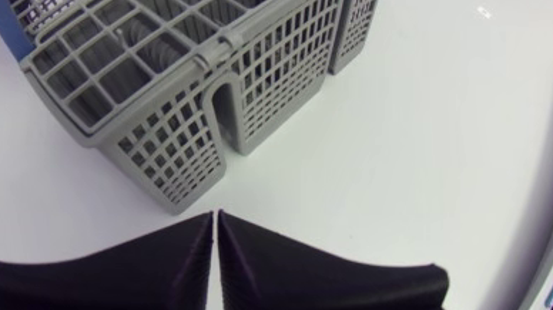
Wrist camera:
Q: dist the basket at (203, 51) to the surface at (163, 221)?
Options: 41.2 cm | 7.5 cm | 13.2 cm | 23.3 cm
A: 13.2 cm
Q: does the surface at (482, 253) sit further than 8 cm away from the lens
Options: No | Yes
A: Yes
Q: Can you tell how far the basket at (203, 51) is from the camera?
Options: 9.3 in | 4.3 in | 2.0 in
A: 4.3 in
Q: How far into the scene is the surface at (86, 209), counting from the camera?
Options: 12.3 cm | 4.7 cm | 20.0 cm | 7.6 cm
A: 20.0 cm
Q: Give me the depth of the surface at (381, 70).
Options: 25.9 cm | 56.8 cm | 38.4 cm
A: 25.9 cm
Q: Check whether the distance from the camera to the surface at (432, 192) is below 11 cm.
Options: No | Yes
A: No
